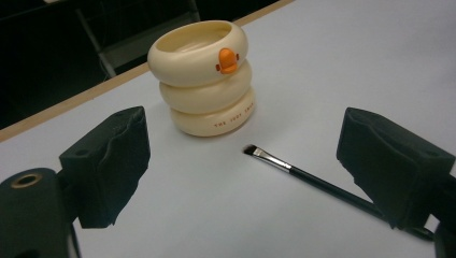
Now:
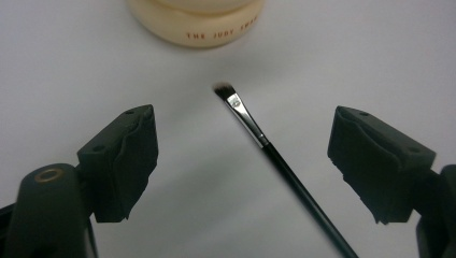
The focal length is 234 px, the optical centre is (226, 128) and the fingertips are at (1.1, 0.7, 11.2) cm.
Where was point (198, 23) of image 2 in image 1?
[219, 116]
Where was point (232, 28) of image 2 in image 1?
[240, 112]
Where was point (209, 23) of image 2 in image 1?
[225, 113]
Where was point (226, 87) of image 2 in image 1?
[250, 147]
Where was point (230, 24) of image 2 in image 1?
[238, 110]
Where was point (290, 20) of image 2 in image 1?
[278, 100]
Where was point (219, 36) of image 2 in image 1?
[234, 119]
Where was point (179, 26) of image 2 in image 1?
[208, 122]
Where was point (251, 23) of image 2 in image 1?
[250, 107]
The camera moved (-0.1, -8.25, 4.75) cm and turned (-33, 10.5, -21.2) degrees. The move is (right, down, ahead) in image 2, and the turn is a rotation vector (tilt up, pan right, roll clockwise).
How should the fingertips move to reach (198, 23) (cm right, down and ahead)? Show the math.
Match in image 1: (219, 116)
Lens distortion: small
Without the rotation = (219, 116) rotated by (33, -10.5, 21.2) degrees = (204, -52)
Disparity in y = -52 - 23 = -75 px
Pixels from centre = -52 - 128 = -180 px
Depth = (focal length × move down - pixels from centre × move ahead) / disparity = (234 × (-8.25) - (-180) × 4.75) / (-75) = (-1930.5 - (-855)) / (-75) = -1075.5 / (-75) = 14.3 cm
Right of the camera = (x - centre x) × depth / focal length = (198 - 226) × 14.3 / 234 = -1.7 cm
Down from the camera = (y - centre y) × depth / focal length = (23 - 128) × 14.3 / 234 = -6.4 cm
From the fingertips = (right, down, depth) - fingertips = (-1.7, -6.4, 14.3) - (1.1, 0.7, 11.2) = (-2.8, -7.1, 3.1) cm
If I closed now, would that point be between the fingertips? no
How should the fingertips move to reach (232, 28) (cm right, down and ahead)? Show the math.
Match in image 1: (240, 112)
Lens distortion: small
Without the rotation = (240, 112) rotated by (33, -10.5, 21.2) degrees = (230, -45)
Disparity in y = -45 - 28 = -73 px
Pixels from centre = -45 - 128 = -173 px
Depth = (focal length × move down - pixels from centre × move ahead) / disparity = (234 × (-8.25) - (-173) × 4.75) / (-73) = (-1930.5 - (-821.75)) / (-73) = -1108.75 / (-73) = 15.2 cm
Right of the camera = (x - centre x) × depth / focal length = (232 - 226) × 15.2 / 234 = 0.4 cm
Down from the camera = (y - centre y) × depth / focal length = (28 - 128) × 15.2 / 234 = -6.5 cm
From the fingertips = (right, down, depth) - fingertips = (0.4, -6.5, 15.2) - (1.1, 0.7, 11.2) = (-0.7, -7.2, 4.0) cm
If I closed now, would that point be between the fingertips? no
